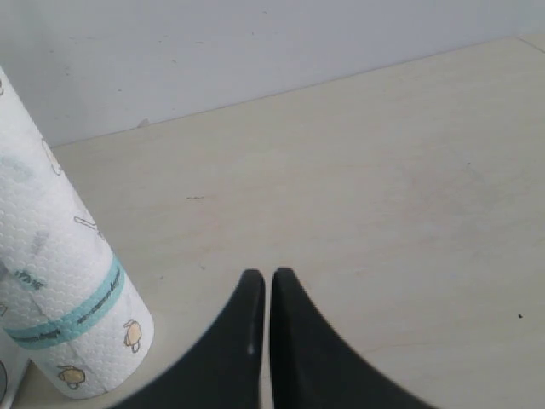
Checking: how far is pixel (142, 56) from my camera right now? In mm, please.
about 631 millimetres
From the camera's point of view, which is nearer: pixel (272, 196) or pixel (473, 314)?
pixel (473, 314)
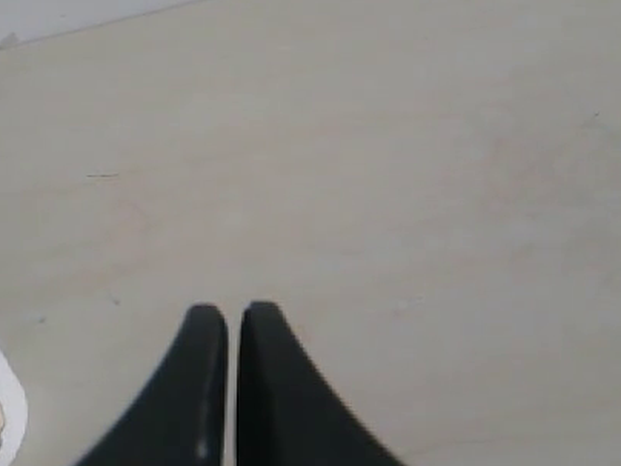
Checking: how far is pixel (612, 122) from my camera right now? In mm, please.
about 424 millimetres
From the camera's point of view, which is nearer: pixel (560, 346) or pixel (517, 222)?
pixel (560, 346)
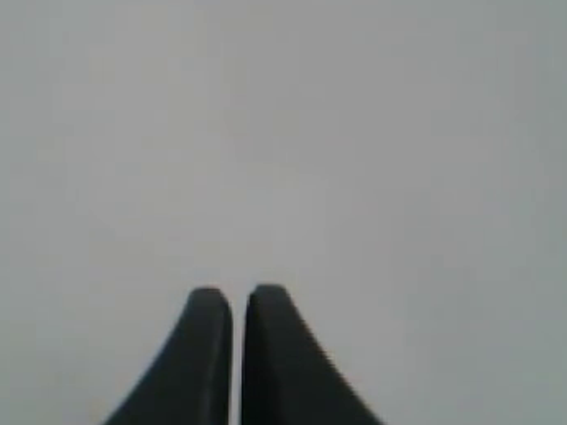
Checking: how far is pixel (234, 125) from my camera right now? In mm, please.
about 655 millimetres
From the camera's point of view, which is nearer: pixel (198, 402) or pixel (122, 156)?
pixel (198, 402)
